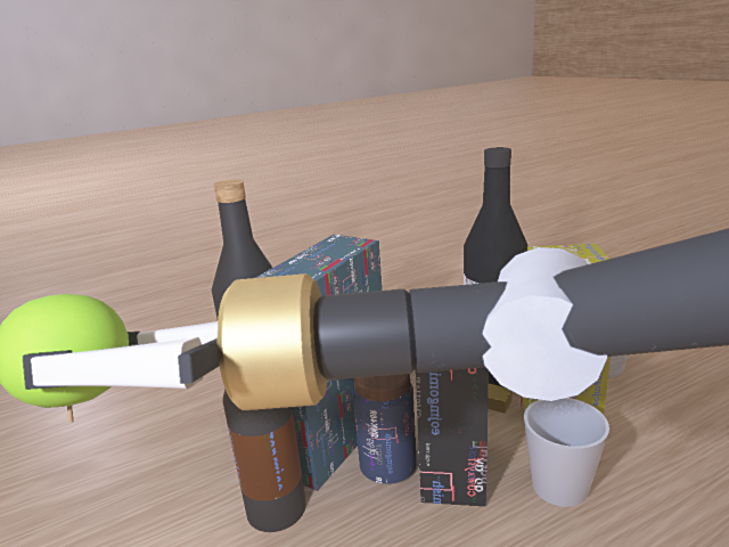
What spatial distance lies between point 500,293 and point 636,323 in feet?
0.224

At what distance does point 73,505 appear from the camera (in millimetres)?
581

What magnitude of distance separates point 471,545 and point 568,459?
11.8 cm

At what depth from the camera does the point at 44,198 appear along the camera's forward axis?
1.885 m

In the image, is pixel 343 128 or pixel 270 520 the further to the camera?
pixel 343 128

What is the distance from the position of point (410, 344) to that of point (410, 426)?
30.5cm

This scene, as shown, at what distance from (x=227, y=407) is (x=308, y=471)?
135 mm

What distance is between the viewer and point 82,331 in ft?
0.940

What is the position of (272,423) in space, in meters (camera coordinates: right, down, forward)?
(-0.081, 0.132, 0.486)

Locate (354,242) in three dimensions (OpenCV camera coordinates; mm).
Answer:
(-11, -34, 602)

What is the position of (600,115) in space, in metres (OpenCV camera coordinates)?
(1.131, -0.755, 2.645)

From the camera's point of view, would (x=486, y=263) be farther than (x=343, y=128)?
No

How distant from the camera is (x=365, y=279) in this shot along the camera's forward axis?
590mm

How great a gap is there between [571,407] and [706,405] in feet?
0.730

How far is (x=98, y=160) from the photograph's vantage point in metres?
2.518

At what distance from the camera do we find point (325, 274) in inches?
20.73

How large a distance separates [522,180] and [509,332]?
4.831 ft

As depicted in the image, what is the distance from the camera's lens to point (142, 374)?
24.7 cm

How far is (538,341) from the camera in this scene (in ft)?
0.875

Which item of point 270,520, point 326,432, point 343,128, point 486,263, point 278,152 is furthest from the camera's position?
point 343,128

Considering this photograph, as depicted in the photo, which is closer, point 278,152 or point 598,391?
point 598,391

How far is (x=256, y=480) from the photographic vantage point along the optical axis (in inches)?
19.88

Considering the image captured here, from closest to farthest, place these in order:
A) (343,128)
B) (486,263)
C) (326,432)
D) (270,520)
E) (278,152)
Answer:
1. (270,520)
2. (326,432)
3. (486,263)
4. (278,152)
5. (343,128)
